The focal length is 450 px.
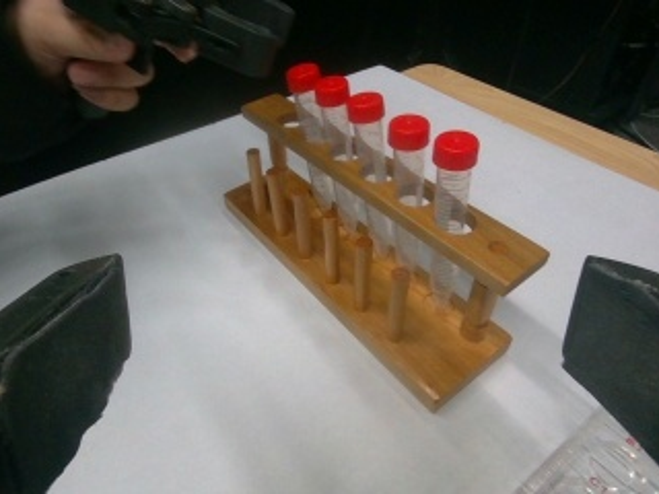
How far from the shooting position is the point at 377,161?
10.55 inches

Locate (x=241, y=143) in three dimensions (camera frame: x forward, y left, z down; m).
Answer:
(0.475, 0.094, -0.112)

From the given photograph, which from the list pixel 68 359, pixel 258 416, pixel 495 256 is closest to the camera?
pixel 68 359

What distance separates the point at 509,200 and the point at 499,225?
16.8 centimetres

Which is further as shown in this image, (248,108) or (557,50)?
(557,50)

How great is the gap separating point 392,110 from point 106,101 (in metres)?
0.33

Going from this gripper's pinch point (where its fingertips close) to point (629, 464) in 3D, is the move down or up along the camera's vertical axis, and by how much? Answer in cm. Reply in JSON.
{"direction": "down", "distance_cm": 7.3}

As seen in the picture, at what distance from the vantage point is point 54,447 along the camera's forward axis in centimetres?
6.0

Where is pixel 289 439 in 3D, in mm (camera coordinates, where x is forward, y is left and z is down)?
(245, 22, 106)

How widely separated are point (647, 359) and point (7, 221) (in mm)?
462

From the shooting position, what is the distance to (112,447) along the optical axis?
0.24m

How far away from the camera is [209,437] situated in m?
0.24

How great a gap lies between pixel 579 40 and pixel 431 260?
1377 mm

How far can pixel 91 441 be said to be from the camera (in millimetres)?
242

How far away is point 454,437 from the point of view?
0.810ft

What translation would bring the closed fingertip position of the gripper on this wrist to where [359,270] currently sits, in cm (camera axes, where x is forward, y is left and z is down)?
(15.1, -1.6, 0.7)

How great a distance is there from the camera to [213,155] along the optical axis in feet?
1.51

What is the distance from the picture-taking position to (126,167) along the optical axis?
17.52 inches

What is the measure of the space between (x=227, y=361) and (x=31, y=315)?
0.753 feet

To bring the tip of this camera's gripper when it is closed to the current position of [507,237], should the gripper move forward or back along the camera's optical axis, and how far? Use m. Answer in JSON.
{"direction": "forward", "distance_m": 0.121}

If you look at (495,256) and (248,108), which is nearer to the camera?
(495,256)

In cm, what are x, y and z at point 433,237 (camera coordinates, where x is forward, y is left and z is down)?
(23.7, -5.4, -0.5)

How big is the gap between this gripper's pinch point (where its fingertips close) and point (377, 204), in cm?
15.6

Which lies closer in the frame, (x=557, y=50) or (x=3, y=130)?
(x=3, y=130)

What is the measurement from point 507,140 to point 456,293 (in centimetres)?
21.9

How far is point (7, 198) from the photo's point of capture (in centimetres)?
40.7

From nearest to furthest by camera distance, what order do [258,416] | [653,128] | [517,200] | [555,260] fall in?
1. [258,416]
2. [555,260]
3. [517,200]
4. [653,128]
